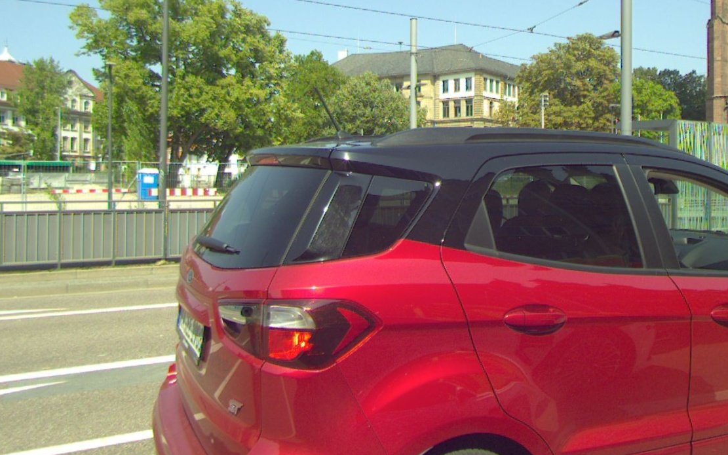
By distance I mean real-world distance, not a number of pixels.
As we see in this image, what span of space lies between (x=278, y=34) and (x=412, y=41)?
5012cm

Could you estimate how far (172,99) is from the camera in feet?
190

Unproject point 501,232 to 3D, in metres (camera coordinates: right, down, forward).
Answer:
(0.72, 0.03, 3.36)

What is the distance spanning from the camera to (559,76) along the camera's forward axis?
75.4 metres

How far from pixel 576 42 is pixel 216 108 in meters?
44.1

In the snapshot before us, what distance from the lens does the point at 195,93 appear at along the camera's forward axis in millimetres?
57677

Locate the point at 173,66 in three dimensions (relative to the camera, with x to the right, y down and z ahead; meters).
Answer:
(-16.68, -13.71, 57.52)

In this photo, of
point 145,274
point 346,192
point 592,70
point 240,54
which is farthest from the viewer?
point 592,70

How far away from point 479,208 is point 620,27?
13.8 meters

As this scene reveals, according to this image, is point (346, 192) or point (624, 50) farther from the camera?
point (624, 50)

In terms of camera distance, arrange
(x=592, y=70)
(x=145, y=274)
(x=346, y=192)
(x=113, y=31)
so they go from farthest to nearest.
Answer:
(x=592, y=70) > (x=113, y=31) > (x=145, y=274) > (x=346, y=192)

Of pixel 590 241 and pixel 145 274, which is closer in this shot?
pixel 590 241

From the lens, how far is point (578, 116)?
7298 centimetres

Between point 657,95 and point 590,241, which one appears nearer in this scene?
point 590,241

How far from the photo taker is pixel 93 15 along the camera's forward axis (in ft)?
187

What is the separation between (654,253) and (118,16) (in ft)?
225

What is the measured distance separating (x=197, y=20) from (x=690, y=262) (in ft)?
193

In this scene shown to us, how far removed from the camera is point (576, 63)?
241 ft

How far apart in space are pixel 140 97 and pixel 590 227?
59.8m

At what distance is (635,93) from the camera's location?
70.5 metres

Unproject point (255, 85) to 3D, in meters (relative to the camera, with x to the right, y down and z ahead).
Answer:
(-10.32, -13.19, 62.24)

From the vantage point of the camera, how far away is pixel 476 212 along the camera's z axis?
2087mm

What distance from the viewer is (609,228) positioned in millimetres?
2578
